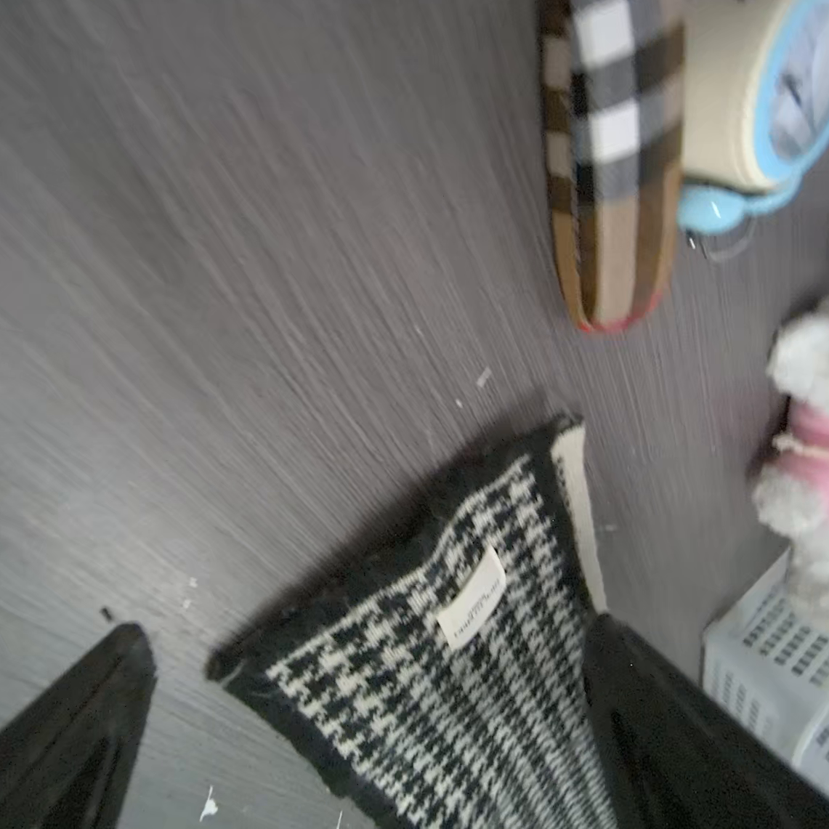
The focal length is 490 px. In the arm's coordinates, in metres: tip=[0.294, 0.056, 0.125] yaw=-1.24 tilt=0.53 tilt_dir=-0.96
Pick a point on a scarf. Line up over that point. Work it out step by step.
Scarf: at (444, 673)
Where the gripper would land: (213, 434)
Gap right in the image ≈ 0.111 m
Gap up in the image ≈ -0.159 m
Image right, in the arm's axes = (cos(yaw), sin(yaw)) = (cos(-1.24), sin(-1.24)) = (0.325, -0.946)
Image up, in the arm's axes = (-sin(yaw), cos(yaw)) = (0.946, 0.325)
Move = gap right × image right + gap up × image up = 0.111 × (0.325, -0.946) + (-0.159) × (0.946, 0.325) = (-0.114, -0.157) m
Target = tip + move = (0.294, 0.056) + (-0.114, -0.157) = (0.180, -0.101) m
Distance to move = √((-0.114)² + (-0.157)²) = 0.194 m
Lined up before the move (within 0.02 m)? 0.194 ≥ 0.02, so no
